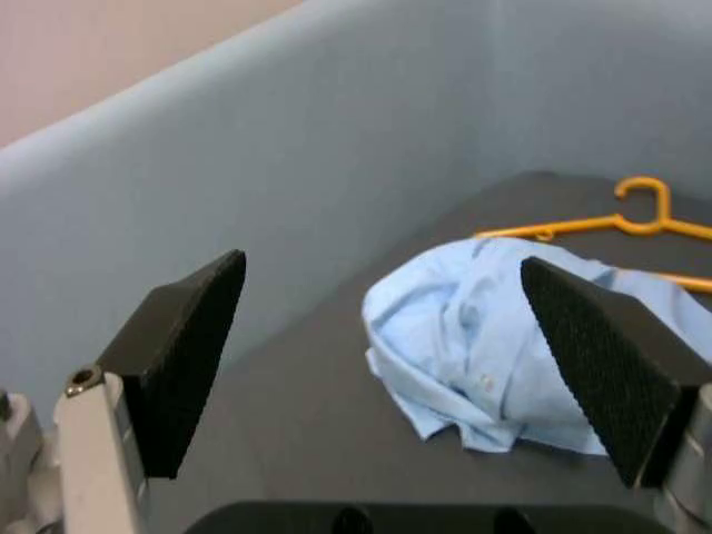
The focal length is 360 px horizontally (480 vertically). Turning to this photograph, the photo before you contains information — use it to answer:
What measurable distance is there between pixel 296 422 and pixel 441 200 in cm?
46.5

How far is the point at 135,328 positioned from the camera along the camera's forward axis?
86 mm

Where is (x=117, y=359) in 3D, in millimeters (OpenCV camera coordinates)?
(-51, 15, 78)

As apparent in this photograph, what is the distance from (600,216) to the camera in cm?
53.8

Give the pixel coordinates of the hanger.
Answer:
[617, 221]

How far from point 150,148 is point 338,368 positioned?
37.6 cm

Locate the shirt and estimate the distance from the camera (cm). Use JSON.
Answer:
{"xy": [490, 340], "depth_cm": 34.3}

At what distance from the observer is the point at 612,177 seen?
0.61 metres

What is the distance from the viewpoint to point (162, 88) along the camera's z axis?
550 mm

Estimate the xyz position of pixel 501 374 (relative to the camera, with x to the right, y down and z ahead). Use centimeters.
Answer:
(13.7, 7.3, 33.3)

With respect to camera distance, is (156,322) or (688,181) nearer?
(156,322)

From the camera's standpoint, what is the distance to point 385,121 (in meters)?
0.67

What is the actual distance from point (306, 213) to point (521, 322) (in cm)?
41.3

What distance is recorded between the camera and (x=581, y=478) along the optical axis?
313 millimetres

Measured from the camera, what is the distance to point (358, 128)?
25.84 inches

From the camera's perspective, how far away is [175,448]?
0.275ft

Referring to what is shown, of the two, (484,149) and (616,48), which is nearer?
(616,48)

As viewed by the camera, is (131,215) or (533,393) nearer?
(533,393)

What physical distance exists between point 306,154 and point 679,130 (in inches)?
21.92
